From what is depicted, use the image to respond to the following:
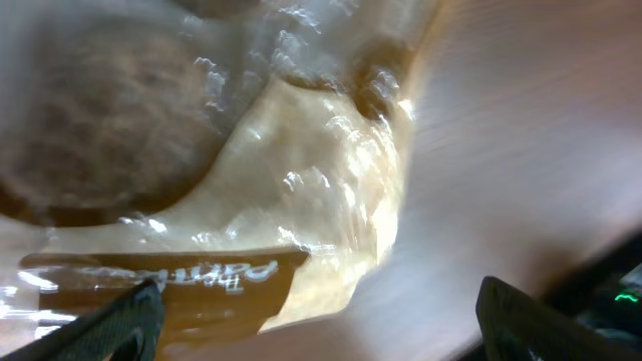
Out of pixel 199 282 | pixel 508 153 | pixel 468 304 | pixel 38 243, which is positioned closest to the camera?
pixel 38 243

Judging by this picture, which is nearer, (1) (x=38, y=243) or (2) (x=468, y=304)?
(1) (x=38, y=243)

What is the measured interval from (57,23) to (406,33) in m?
0.105

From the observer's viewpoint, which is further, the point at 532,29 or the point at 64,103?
the point at 532,29

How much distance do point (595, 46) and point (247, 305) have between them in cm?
22.4

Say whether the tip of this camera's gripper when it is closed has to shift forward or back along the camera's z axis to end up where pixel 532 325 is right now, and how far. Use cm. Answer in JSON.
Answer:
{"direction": "back", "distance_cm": 2.4}

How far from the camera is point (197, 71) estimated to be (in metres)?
0.095

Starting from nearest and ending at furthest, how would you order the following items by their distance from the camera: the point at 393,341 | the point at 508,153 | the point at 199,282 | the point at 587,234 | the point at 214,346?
the point at 199,282 < the point at 214,346 < the point at 508,153 < the point at 393,341 < the point at 587,234

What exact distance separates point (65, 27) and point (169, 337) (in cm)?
11.1

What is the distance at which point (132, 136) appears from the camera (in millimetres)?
95

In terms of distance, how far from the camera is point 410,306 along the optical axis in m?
0.212

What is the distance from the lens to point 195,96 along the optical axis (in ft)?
0.320

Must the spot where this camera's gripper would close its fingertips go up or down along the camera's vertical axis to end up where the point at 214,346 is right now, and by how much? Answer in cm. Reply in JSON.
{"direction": "down", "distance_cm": 4.1}

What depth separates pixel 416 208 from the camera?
169mm

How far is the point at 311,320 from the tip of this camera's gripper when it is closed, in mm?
85

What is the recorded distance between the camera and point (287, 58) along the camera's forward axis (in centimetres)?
10.5

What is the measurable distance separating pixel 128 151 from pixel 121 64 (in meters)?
0.025

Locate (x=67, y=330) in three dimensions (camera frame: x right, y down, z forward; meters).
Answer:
(-0.051, 0.030, 0.065)

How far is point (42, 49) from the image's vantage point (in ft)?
0.254

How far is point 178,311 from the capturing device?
12.3cm

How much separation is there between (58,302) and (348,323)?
13.8cm

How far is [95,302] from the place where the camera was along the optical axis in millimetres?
109

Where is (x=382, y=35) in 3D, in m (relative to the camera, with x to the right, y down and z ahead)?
(0.022, -0.052, 0.116)

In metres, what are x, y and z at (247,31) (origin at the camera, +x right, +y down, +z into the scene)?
(-0.022, -0.044, 0.096)

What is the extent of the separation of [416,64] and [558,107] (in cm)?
11.5

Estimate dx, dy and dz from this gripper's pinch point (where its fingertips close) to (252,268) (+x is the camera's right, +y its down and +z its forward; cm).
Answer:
(-2.7, 0.1, 3.6)

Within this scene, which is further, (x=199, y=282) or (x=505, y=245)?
(x=505, y=245)
